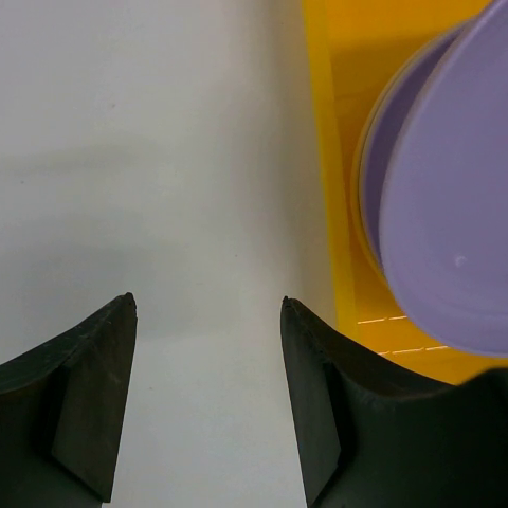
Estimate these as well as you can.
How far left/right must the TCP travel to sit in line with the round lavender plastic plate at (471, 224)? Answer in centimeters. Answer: right: 13.2
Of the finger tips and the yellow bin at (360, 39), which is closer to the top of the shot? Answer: the yellow bin at (360, 39)
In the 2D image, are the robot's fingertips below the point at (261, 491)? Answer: no
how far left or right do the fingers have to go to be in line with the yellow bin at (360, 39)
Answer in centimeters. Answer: right: 9.8
